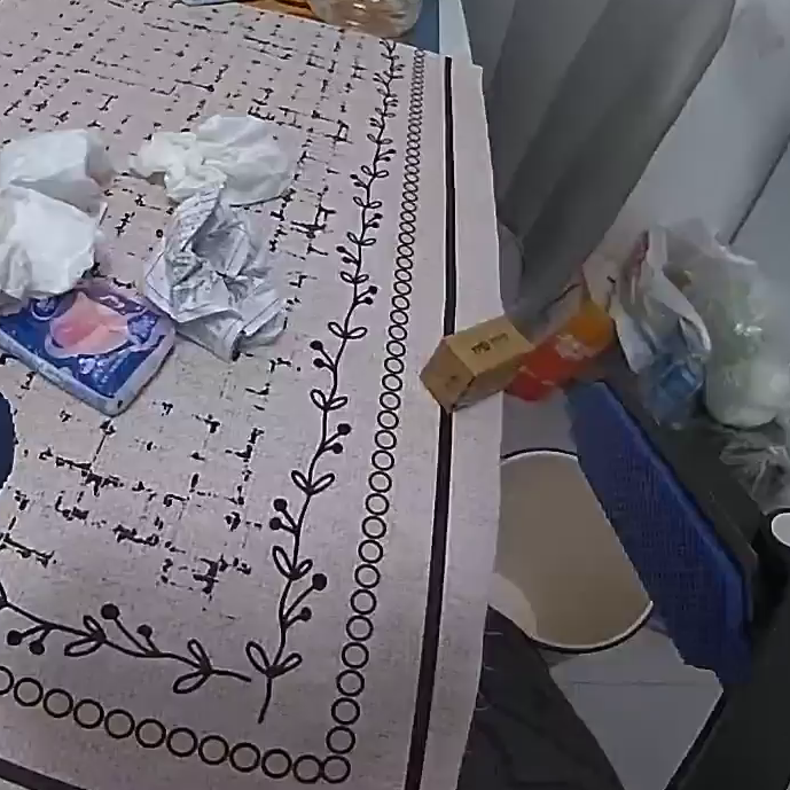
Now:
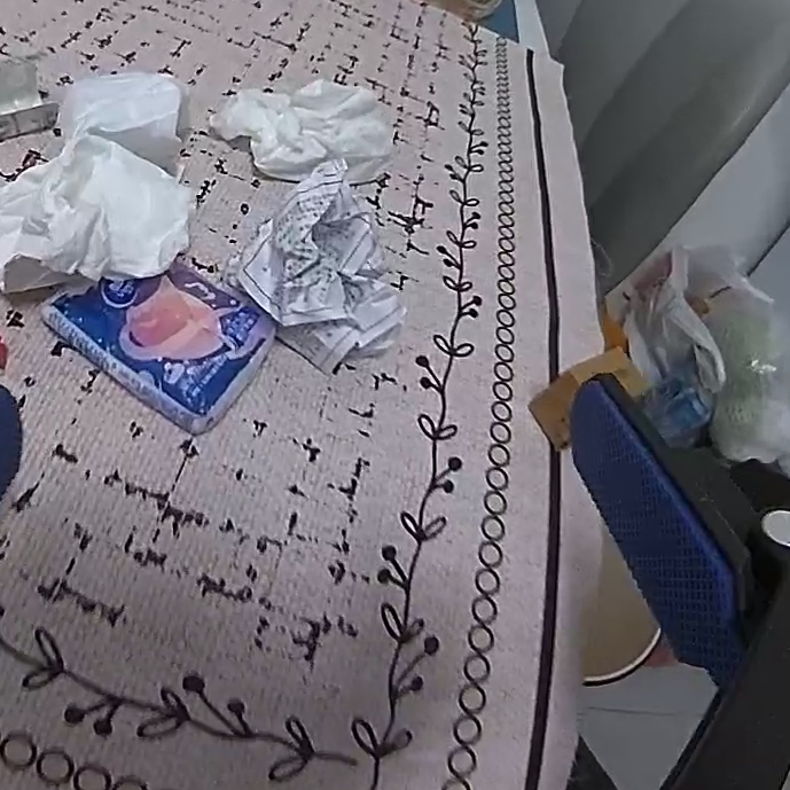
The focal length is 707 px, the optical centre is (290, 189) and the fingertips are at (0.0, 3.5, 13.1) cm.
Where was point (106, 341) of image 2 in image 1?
[34, 346]
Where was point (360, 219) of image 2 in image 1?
[237, 228]
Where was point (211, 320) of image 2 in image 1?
[119, 323]
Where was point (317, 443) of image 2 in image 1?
[217, 417]
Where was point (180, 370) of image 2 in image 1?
[92, 363]
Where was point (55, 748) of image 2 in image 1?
out of view
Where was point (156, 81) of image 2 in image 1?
[67, 136]
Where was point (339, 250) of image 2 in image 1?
[222, 256]
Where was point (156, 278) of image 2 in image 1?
[71, 293]
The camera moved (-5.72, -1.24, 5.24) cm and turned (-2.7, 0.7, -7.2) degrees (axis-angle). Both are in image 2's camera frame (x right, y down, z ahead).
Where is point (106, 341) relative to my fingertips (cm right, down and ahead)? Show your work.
In image 1: (34, 346)
Lens distortion: too large to triangulate
Estimated depth ≈ 23.3 cm
Right of the camera ≈ -6.3 cm
Down from the camera ≈ 5.2 cm
Offset = (right, down, depth) - fingertips = (-6.3, 5.2, 23.3) - (0.0, 3.5, 13.1) = (-6.3, 1.7, 10.2) cm
If I closed now, would that point be between the fingertips? no
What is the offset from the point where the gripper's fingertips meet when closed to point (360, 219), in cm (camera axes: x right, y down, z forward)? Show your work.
In image 1: (237, 228)
Lens distortion: small
With the camera's turn undone = (237, 228) rotated by (2.7, -0.7, 7.2) degrees = (226, 187)
Disparity in x = 226 - 360 = -134 px
Pixels from centre = 226 - 290 = -64 px
Depth = (focal length * move right - pixels from centre * move ahead) / disparity = (707 * (-5.72) - (-64) * 5.24) / (-134) = (-4044.04 - (-335.36)) / (-134) = -3708.68 / (-134) = 27.7 cm
Right of the camera = (x - centre x) * depth / focal length = (360 - 290) * 27.7 / 707 = 2.7 cm
Down from the camera = (y - centre y) * depth / focal length = (219 - 189) * 27.7 / 707 = 1.2 cm
Offset = (right, down, depth) - fingertips = (2.7, 1.2, 27.7) - (0.0, 3.5, 13.1) = (2.7, -2.3, 14.6) cm
If I closed now, would that point be between the fingertips? no
